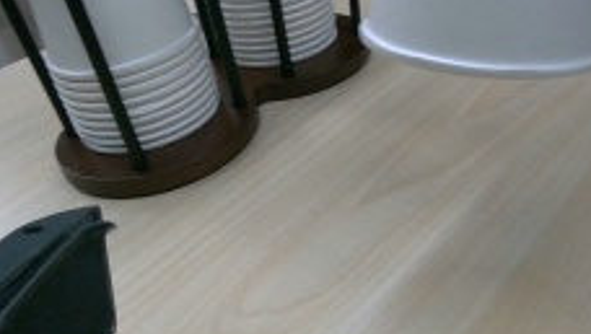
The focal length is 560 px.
**Depth reading at pixel <162, 236>?
(A) 246 millimetres
(B) 159 millimetres**
A

**distance camera pixel <255, 234>
(A) 39 millimetres
(B) 71 millimetres
(C) 130 millimetres
(D) 236 millimetres**
D

**How far is pixel <226, 286> from me, looking through this camera?
(A) 132 millimetres
(B) 215 millimetres
(C) 50 millimetres
(D) 81 millimetres**
B

**I'm wondering how far pixel <255, 234> is from pixel <566, 6>.
(A) 105 millimetres
(B) 148 millimetres**
B

**Pixel <504, 24> to pixel <410, 73>, how far?
(A) 384 millimetres
(B) 51 millimetres
(C) 100 millimetres
(D) 196 millimetres**
D

